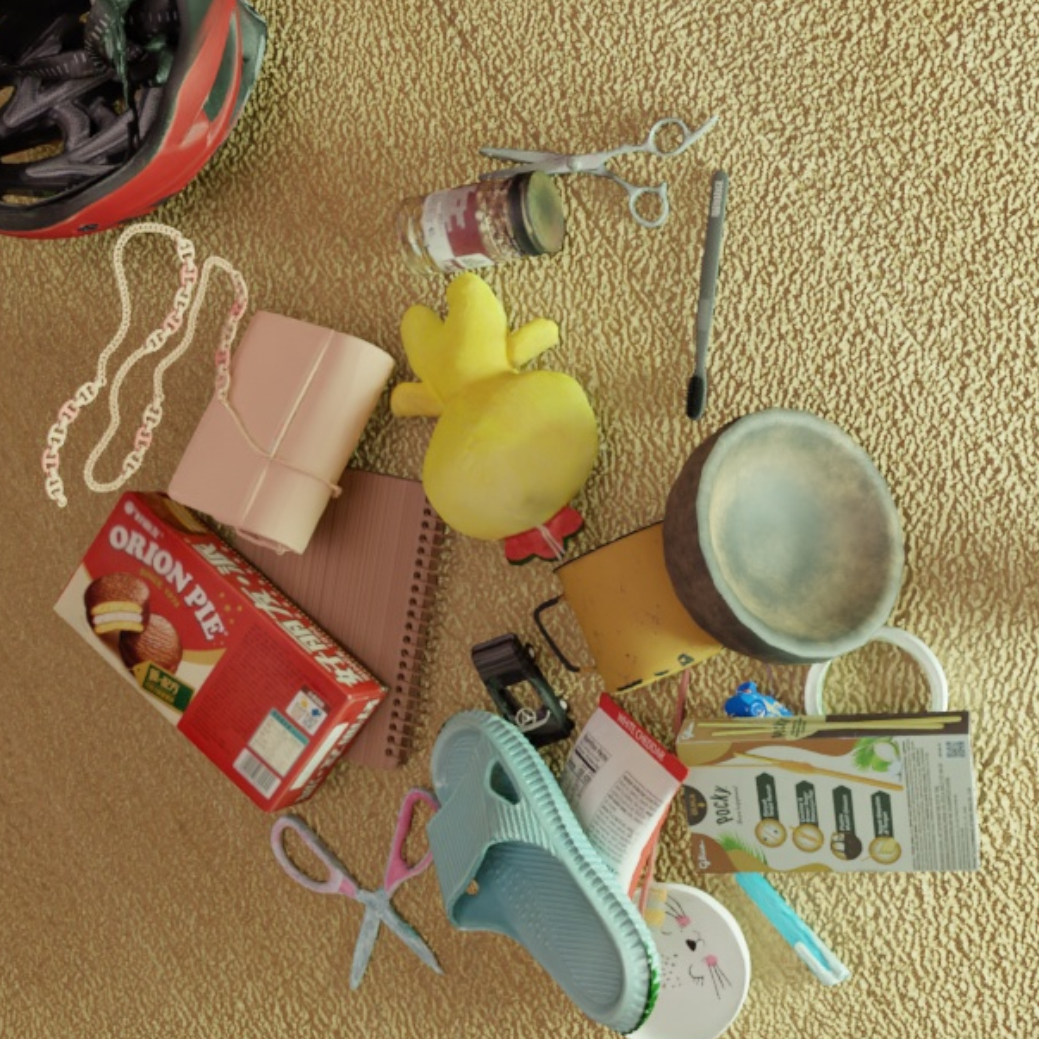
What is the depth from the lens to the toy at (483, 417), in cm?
107.9
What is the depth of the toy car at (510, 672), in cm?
109.8
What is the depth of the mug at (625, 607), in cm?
104.6
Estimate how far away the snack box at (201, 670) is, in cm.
114.8
